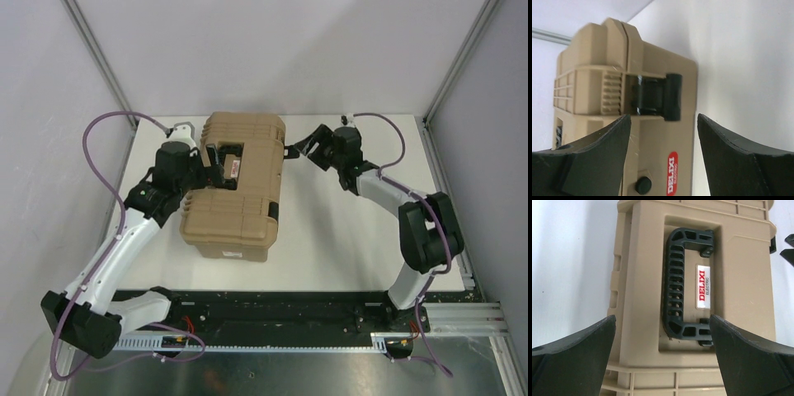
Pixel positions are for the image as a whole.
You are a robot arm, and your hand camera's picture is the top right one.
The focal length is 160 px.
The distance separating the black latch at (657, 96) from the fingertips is 7.0 cm.
